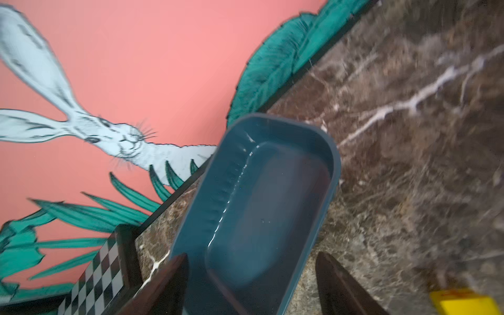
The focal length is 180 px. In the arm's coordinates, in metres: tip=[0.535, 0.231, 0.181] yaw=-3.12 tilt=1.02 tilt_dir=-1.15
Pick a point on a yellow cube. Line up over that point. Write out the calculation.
Yellow cube: at (454, 302)
Spot straight below the gripper: (301, 258)
Error right in the image ≈ 0.101 m
Error up in the image ≈ -0.026 m
Image right, in the arm's axes = (cos(yaw), sin(yaw)) = (cos(-3.12), sin(-3.12)) = (-1.000, -0.022)
Image up, in the arm's axes = (-sin(yaw), cos(yaw)) = (0.022, -1.000)
Move = error right * image right + error up * image up = 0.101 * (-1.000, -0.022) + (-0.026) * (0.022, -1.000) = (-0.102, 0.024) m
Goal = tip + move = (0.535, 0.231) + (-0.102, 0.024) = (0.433, 0.255) m
Distance to move = sqrt((-0.102)^2 + 0.024^2) = 0.105 m
Lined up to begin with (within 0.02 m)? 0.105 >= 0.02, so no
